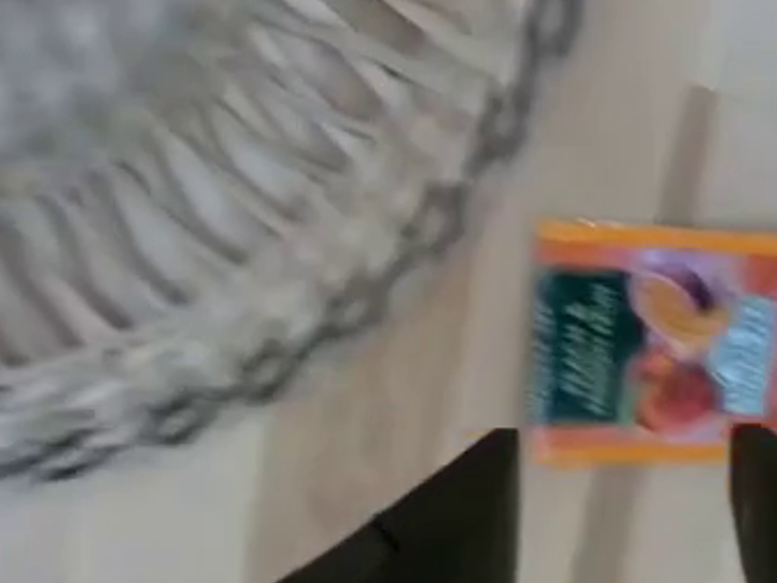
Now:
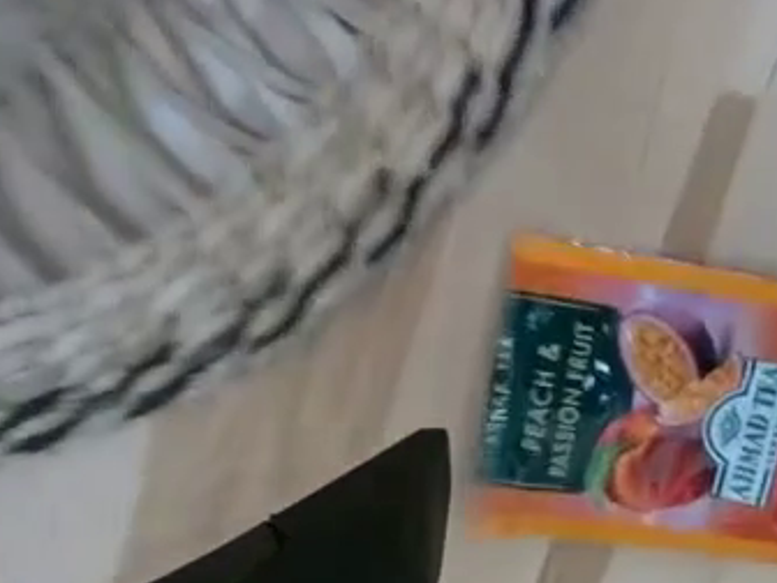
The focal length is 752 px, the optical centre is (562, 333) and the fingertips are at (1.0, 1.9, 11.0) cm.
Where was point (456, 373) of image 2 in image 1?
[505, 337]
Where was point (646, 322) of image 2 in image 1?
[653, 279]
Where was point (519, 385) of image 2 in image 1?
[557, 341]
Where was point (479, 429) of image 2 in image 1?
[531, 381]
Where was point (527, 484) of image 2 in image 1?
[573, 422]
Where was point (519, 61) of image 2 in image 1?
[529, 85]
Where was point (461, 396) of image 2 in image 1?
[511, 356]
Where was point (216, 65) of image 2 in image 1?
[289, 110]
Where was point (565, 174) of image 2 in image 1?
[574, 168]
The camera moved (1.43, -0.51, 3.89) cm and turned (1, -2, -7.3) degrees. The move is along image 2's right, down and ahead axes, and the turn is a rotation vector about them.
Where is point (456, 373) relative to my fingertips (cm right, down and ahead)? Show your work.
In image 1: (505, 337)
Lens distortion: small
Corrected for the turn = (505, 337) rotated by (-1, 2, 7.3) degrees = (530, 344)
Disparity in x = 530 - 456 = 74 px
Pixels from centre = 530 - 562 = -32 px
Depth = (focal length · move right - pixels from centre · move ahead) / disparity = (752 · 1.43 - (-32) · 3.89) / 74 = (1075.36 - (-124.48)) / 74 = 1199.84 / 74 = 16.2 cm
Right of the camera = (x - centre x) · depth / focal length = (456 - 562) · 16.2 / 752 = -2.3 cm
Down from the camera = (y - centre y) · depth / focal length = (373 - 333) · 16.2 / 752 = 0.9 cm
From the fingertips = (right, down, depth) - fingertips = (-2.3, 0.9, 16.2) - (1.0, 1.9, 11.0) = (-3.3, -1.0, 5.2) cm
Between the fingers? no
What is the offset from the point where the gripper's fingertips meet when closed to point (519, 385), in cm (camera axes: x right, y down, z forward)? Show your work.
In image 1: (557, 341)
Lens distortion: small
Corrected for the turn = (557, 341) rotated by (-1, 2, 7.3) degrees = (581, 355)
Disparity in x = 581 - 519 = 62 px
Pixels from centre = 581 - 562 = 19 px
Depth = (focal length · move right - pixels from centre · move ahead) / disparity = (752 · 1.43 - 19 · 3.89) / 62 = (1075.36 - 73.91) / 62 = 1001.45 / 62 = 16.2 cm
Right of the camera = (x - centre x) · depth / focal length = (519 - 562) · 16.2 / 752 = -0.9 cm
Down from the camera = (y - centre y) · depth / focal length = (385 - 333) · 16.2 / 752 = 1.1 cm
From the fingertips = (right, down, depth) - fingertips = (-0.9, 1.1, 16.2) - (1.0, 1.9, 11.0) = (-1.9, -0.8, 5.2) cm
Between the fingers? no
